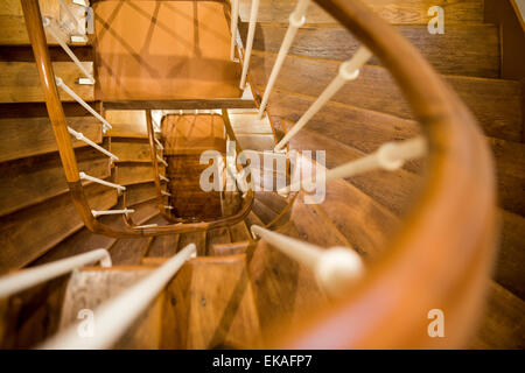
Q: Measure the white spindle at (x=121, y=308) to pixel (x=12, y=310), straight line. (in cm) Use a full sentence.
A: In the real scene, the white spindle at (x=121, y=308) and pixel (x=12, y=310) are separated by 58.4 centimetres, point to point.
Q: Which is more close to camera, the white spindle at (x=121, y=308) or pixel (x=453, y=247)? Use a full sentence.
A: Of the white spindle at (x=121, y=308) and pixel (x=453, y=247), the lower depth value goes to pixel (x=453, y=247).
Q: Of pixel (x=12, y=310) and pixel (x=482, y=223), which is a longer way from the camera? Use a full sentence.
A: Of pixel (x=12, y=310) and pixel (x=482, y=223), the more distant from the viewpoint is pixel (x=12, y=310).
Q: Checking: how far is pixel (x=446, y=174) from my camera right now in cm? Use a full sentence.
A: Pixel (x=446, y=174) appears at a camera distance of 56.3 centimetres.
